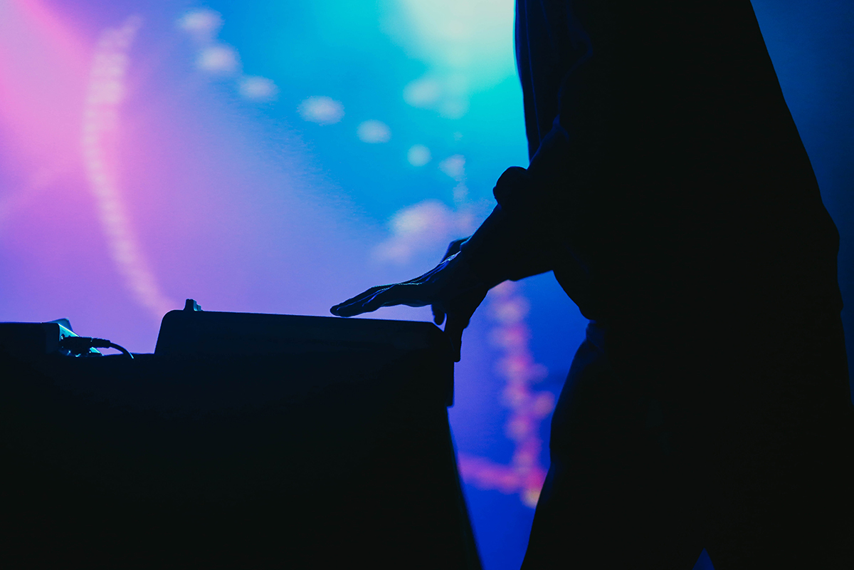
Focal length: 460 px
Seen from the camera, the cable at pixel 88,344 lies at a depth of 0.571 m.
